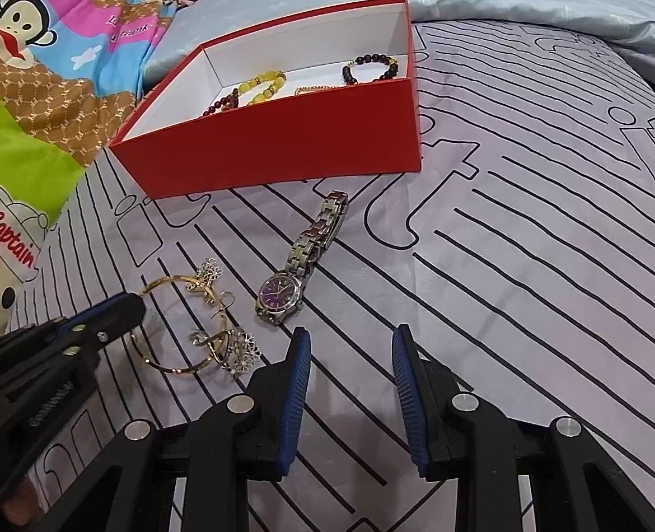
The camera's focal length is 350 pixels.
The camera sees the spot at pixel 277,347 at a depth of 17.4 cm.
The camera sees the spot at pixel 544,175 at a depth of 17.8 cm.
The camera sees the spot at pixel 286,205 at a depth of 22.3 cm.
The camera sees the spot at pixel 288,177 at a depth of 23.0 cm.
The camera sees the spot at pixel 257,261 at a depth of 20.6 cm.
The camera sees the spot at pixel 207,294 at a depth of 20.3 cm.
